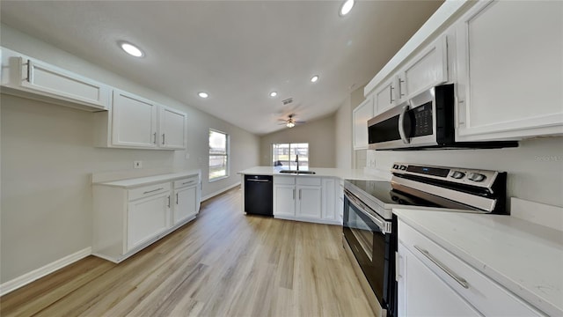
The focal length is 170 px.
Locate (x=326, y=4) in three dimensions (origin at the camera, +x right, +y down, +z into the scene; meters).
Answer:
(0.42, -1.42, 1.55)

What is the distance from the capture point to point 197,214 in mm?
3207

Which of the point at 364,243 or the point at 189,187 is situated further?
the point at 189,187

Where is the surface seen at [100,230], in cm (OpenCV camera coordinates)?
(-211, 84, 196)

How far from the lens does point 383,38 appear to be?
2270mm

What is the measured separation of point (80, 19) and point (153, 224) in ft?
7.08

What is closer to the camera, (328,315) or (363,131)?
(328,315)

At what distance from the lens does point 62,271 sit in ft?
5.58

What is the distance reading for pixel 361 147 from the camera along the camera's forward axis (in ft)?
7.63

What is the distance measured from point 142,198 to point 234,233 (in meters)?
1.27

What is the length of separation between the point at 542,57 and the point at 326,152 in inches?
269

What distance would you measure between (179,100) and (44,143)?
1984 mm

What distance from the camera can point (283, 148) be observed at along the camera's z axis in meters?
8.12

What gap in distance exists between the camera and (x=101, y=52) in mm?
1799

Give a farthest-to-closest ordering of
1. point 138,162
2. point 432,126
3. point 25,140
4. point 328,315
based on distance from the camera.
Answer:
point 138,162, point 25,140, point 328,315, point 432,126

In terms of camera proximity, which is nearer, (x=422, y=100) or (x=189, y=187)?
(x=422, y=100)

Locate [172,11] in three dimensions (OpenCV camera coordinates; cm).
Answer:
(-92, -125, 142)

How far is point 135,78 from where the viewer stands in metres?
2.40

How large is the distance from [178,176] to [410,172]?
118 inches

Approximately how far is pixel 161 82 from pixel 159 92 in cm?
51

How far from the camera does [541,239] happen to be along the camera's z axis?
69 centimetres

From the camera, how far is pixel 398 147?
145 cm

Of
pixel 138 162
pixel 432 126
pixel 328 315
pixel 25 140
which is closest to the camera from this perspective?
pixel 432 126
